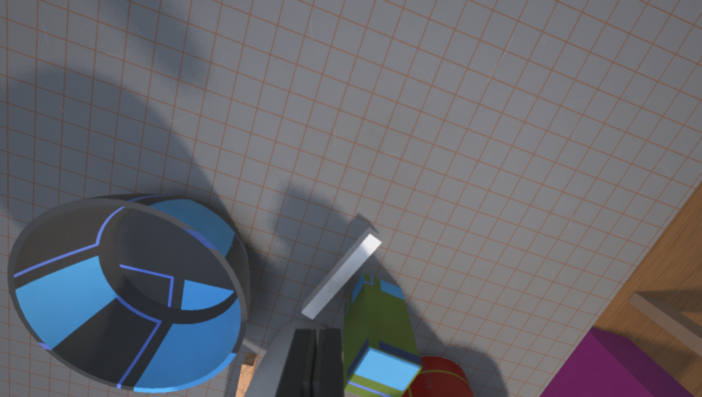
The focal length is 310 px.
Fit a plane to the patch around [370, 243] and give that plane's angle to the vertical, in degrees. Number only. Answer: 90
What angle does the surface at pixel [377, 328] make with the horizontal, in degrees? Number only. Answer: 90
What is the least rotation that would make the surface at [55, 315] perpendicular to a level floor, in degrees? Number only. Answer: 13
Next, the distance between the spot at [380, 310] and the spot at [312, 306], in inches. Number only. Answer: 2.2
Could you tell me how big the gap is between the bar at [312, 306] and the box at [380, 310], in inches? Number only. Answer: 0.4
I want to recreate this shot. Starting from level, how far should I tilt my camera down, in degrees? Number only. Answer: 71
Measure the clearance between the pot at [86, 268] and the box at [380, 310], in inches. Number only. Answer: 2.4
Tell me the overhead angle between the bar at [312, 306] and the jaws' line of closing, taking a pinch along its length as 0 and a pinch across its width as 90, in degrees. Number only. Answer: 53
